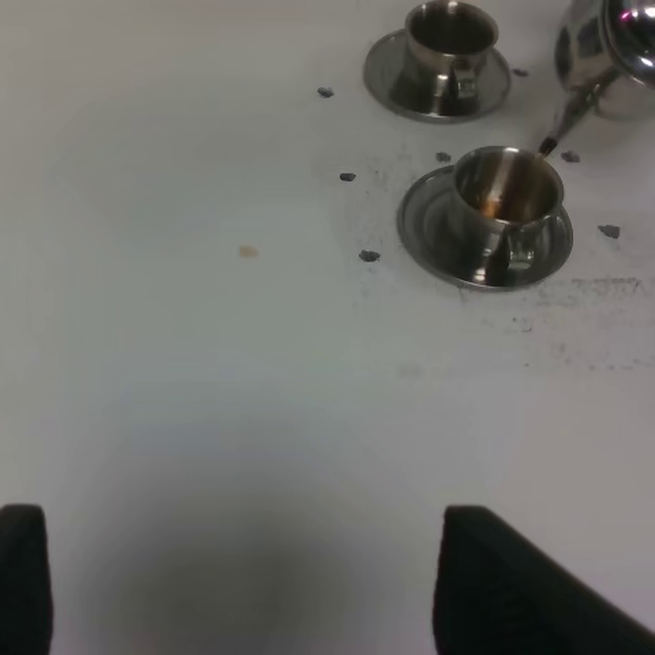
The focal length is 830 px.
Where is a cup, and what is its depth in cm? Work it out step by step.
Location: (508, 194)
Edges: (492, 280), (514, 149)
Span in the image = sqrt((514 - 492)^2 + (280 - 149)^2) = 133 px
Actual span ≈ 7.3 cm
Depth = focal length * actual span / span in the image = 830 * 7.3 / 133 = 45.6 cm
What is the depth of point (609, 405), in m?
0.414
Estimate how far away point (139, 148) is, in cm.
51.5
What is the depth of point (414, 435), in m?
0.405
